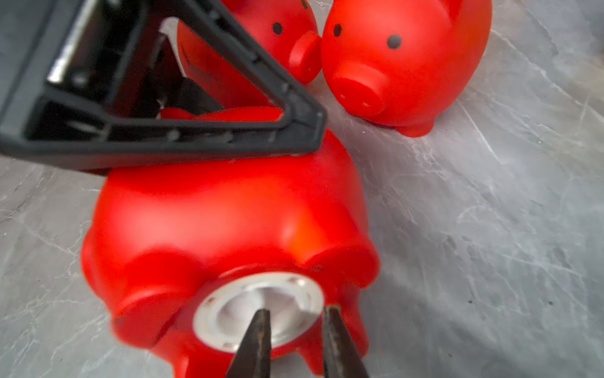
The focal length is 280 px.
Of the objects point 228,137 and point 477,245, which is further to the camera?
point 477,245

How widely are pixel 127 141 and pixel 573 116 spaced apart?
0.881 ft

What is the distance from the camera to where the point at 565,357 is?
0.13 meters

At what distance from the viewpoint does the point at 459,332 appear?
14.3 centimetres

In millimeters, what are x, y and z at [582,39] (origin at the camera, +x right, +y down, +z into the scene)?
(242, -120, 238)

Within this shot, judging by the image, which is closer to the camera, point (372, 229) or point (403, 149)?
point (372, 229)

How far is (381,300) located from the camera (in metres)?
0.16

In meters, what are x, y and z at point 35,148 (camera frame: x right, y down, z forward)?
(-0.058, -0.008, 0.060)

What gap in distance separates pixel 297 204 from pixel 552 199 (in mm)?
169

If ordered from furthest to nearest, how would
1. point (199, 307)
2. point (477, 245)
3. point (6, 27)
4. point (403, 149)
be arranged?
point (403, 149) → point (477, 245) → point (199, 307) → point (6, 27)

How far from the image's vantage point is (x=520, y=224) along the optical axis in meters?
0.17

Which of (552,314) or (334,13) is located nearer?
(552,314)

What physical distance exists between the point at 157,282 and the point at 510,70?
288 mm

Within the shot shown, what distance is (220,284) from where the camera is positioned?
0.279ft

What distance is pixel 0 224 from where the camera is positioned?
242mm

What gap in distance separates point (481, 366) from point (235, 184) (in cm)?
13.4

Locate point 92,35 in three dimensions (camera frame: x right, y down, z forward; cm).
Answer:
(-5.1, -3.5, 6.5)

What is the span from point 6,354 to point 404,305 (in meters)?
0.24

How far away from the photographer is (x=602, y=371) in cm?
12.7

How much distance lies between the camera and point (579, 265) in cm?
14.8

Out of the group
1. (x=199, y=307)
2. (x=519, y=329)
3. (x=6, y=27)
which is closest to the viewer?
(x=6, y=27)

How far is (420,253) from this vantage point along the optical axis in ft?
0.54

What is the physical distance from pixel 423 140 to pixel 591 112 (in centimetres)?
11.4
